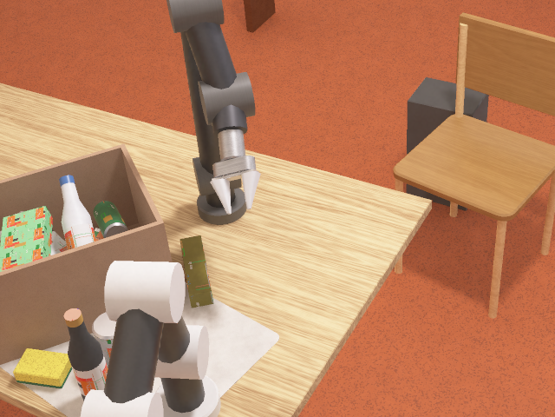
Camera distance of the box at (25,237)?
~1.80 metres

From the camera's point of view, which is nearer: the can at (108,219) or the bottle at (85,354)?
The bottle

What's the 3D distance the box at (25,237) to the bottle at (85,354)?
~0.33 metres

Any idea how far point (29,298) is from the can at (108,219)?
~0.26 metres

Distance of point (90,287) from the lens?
~1.76 metres

